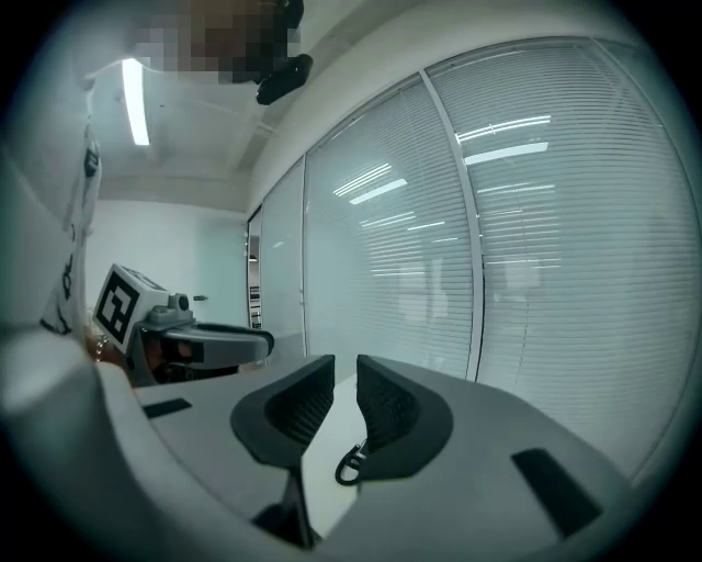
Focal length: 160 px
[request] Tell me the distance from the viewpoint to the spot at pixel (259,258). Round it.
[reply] 199 cm
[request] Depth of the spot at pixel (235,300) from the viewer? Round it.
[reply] 249 cm
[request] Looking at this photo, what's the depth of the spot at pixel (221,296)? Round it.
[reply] 234 cm
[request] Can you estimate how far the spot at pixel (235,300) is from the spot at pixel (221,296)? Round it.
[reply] 25 cm
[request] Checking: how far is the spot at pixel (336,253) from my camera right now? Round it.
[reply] 99 cm
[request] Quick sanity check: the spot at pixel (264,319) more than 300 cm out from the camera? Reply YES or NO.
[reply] NO
